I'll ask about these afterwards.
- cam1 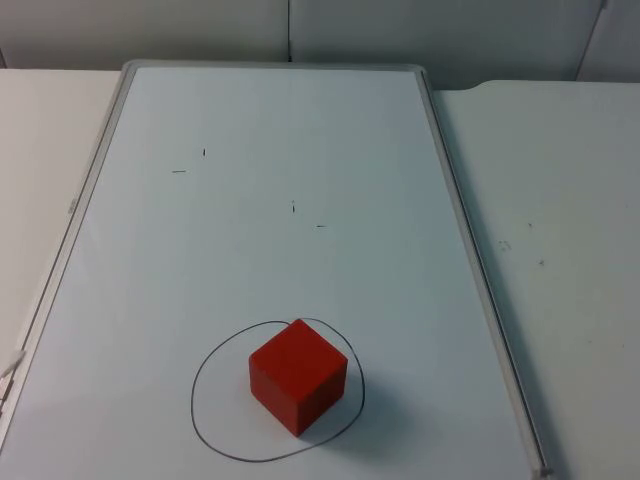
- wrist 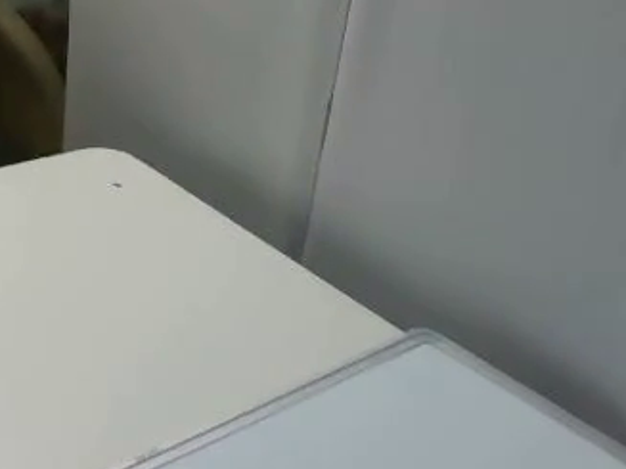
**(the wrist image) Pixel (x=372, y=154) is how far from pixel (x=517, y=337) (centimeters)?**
20.0 centimeters

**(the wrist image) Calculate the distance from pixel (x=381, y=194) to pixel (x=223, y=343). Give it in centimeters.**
20.4 centimeters

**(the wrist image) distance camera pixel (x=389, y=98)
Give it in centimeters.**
97.8 centimeters

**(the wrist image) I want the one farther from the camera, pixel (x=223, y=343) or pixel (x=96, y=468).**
pixel (x=223, y=343)

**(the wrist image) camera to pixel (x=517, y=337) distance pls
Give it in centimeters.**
93.5 centimeters

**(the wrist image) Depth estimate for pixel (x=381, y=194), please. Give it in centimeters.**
101.0 centimeters

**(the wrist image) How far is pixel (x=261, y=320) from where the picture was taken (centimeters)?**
94.4 centimeters

